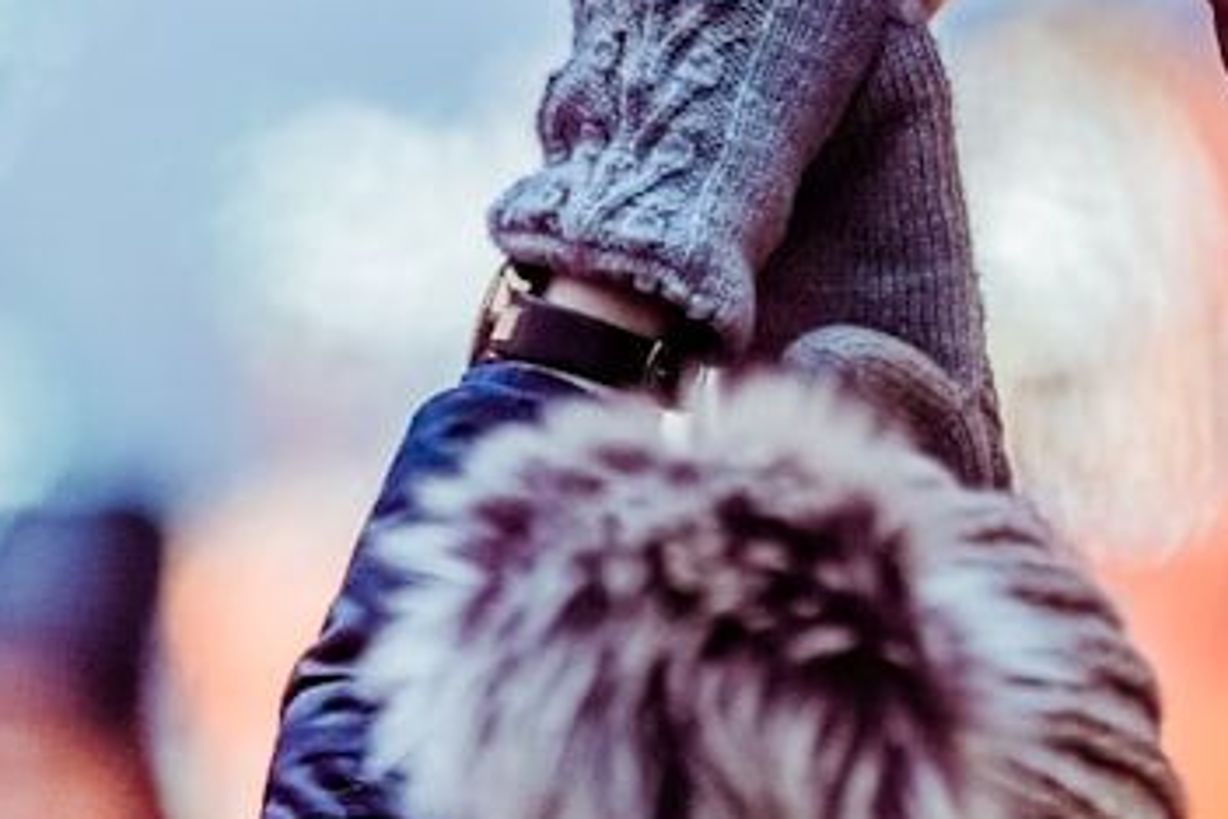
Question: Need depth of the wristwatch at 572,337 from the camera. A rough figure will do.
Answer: The wristwatch at 572,337 sits about 126 centimeters away.

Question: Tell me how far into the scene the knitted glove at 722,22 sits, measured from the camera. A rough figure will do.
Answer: It's 130 centimeters away.

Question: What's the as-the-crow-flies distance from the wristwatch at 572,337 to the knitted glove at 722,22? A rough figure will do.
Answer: Straight line: 10 centimeters.

